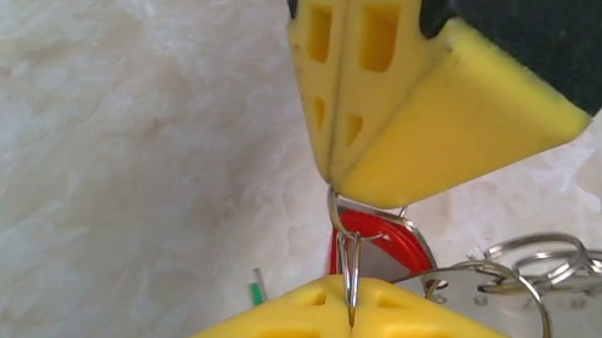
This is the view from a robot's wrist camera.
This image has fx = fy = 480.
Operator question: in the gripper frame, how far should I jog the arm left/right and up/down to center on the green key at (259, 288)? Shift 4.8 centimeters to the left and 10.9 centimeters down.
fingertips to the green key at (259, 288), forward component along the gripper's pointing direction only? 11.4 centimeters in the pointing direction.
